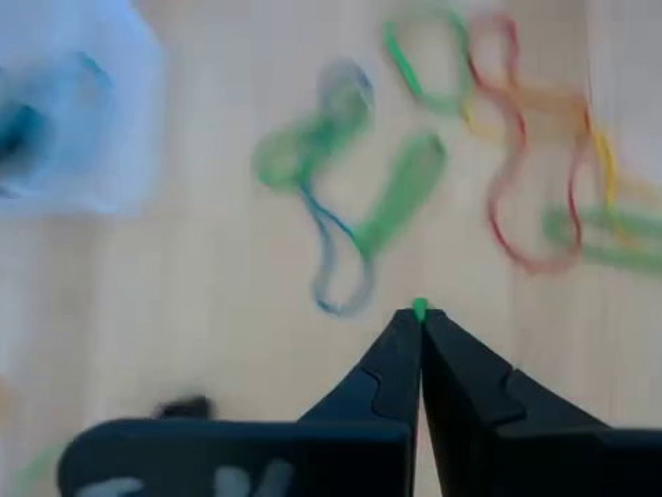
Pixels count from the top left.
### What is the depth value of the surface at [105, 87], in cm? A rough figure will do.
About 30 cm.

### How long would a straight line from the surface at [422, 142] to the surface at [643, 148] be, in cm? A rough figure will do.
About 11 cm.

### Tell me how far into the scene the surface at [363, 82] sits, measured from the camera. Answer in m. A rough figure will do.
About 0.26 m.

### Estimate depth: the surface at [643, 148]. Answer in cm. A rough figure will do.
About 22 cm.

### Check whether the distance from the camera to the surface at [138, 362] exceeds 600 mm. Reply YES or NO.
NO.

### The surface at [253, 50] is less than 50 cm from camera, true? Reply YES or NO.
YES.

